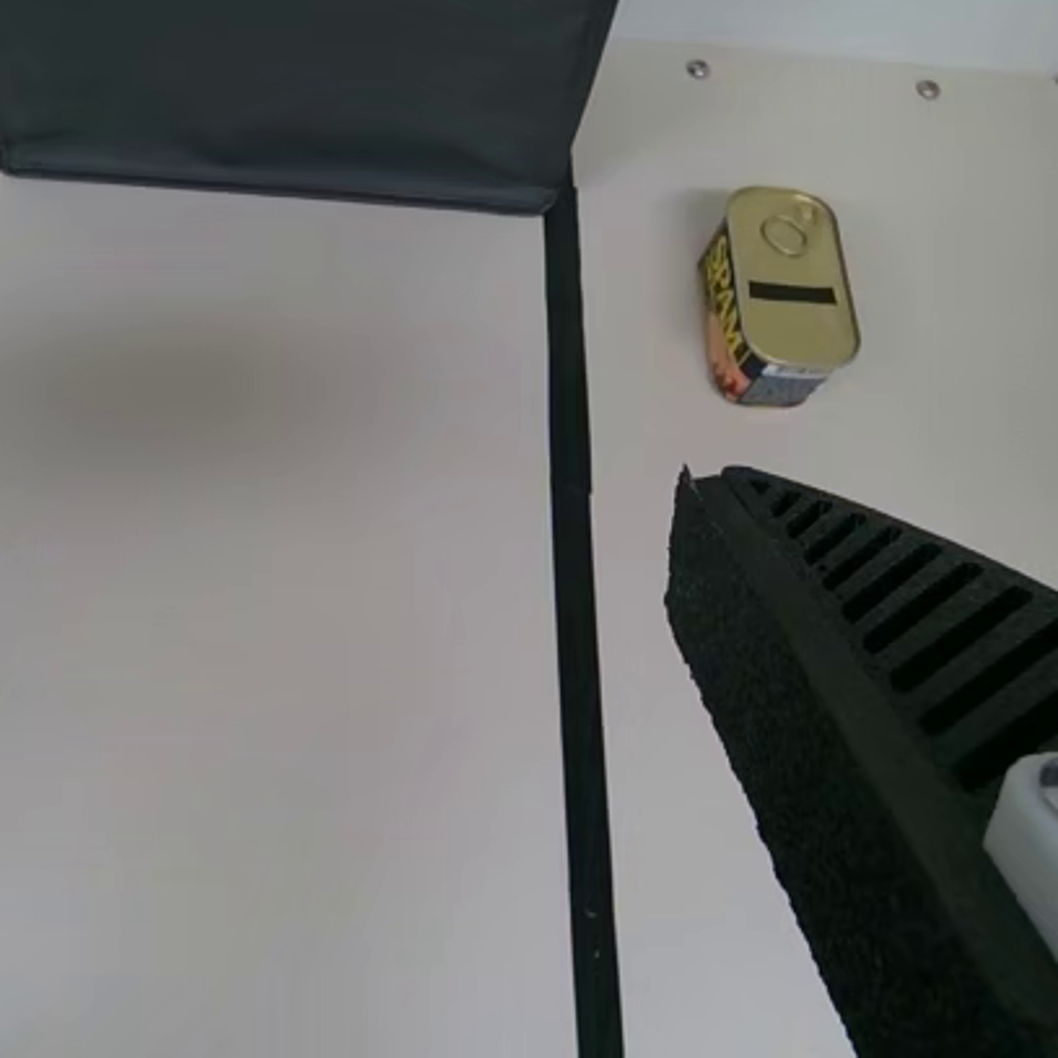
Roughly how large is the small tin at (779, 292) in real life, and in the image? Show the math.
Real span ≈ 10.6 cm
Endpoints: (771, 191), (788, 406)
Span in the image = √((788 - 771)² + (406 - 191)²) = 216 px
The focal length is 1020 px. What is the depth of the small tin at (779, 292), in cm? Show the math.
Distance from the camera = focal length · real span / span in the image = 1020 · 10.6 / 216 = 50.1 cm
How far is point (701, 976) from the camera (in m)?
0.390
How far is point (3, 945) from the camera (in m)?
0.377
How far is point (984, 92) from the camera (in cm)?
60.1
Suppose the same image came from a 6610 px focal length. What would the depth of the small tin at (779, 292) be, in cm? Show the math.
Distance from the camera = focal length · real span / span in the image = 6610 · 10.6 / 216 = 324.4 cm
